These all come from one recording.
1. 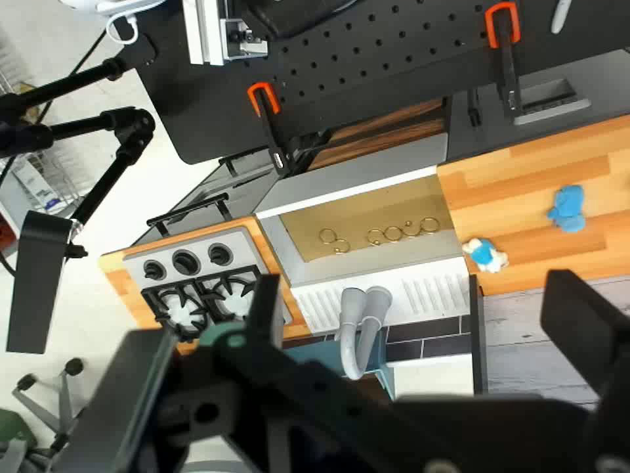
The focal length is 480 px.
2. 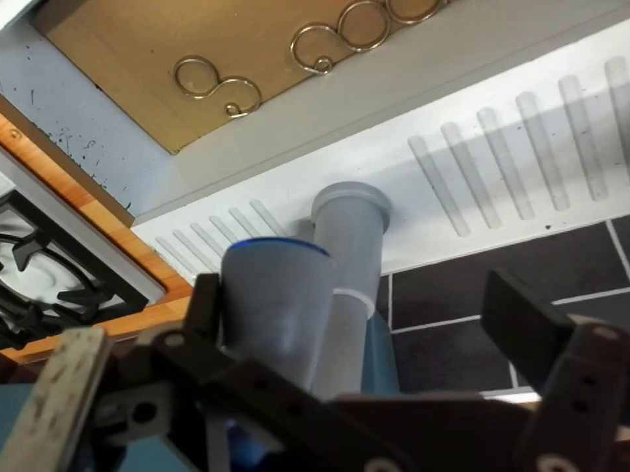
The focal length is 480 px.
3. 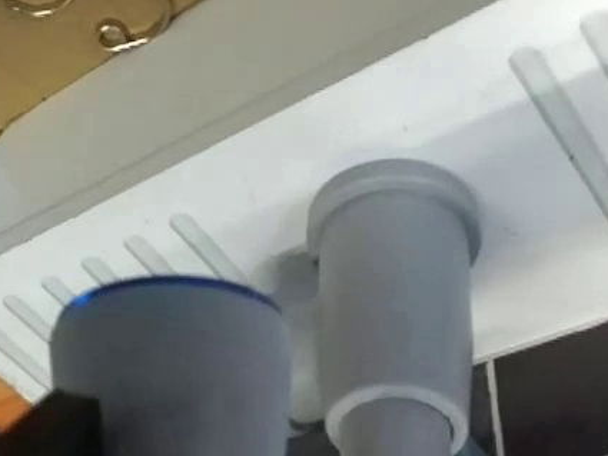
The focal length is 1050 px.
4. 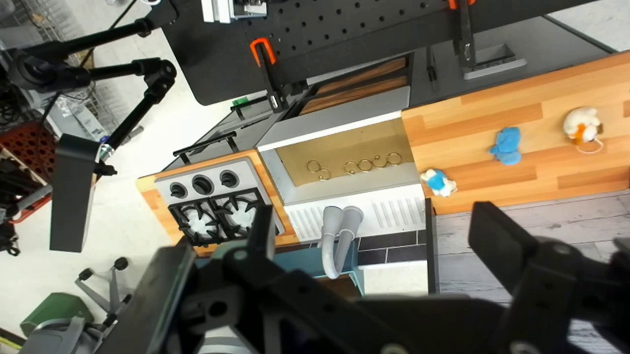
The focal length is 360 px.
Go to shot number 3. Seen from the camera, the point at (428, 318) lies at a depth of 0.27 metres.
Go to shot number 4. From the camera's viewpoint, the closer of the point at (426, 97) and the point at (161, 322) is the point at (161, 322).
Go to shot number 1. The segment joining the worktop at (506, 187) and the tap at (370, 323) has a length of 0.31 metres.
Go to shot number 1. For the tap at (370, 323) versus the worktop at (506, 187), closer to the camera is the worktop.
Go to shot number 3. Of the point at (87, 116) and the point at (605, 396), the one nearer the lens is the point at (605, 396).
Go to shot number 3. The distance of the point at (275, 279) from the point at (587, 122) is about 0.10 metres.
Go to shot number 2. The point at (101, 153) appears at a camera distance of 0.38 metres.
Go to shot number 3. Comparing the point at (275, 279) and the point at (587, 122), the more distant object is the point at (275, 279).
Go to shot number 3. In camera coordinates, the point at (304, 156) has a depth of 0.30 metres.
